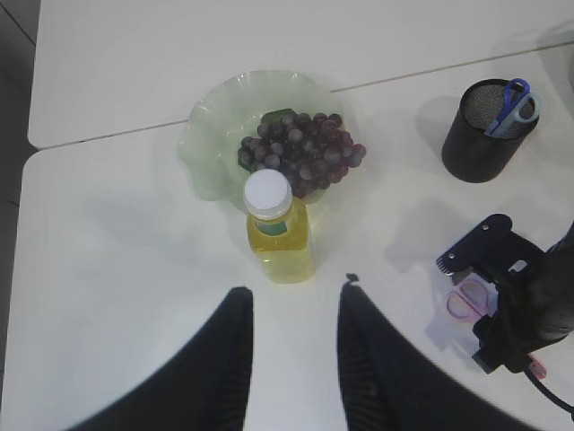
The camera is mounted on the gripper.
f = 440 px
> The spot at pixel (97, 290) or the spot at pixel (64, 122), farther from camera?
spot at pixel (64, 122)
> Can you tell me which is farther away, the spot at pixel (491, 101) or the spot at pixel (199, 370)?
spot at pixel (491, 101)
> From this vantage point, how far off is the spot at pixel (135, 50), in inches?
28.9
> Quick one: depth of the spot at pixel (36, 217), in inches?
24.5
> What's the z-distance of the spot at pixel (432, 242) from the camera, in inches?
21.3
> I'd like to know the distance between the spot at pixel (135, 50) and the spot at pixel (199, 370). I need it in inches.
29.5
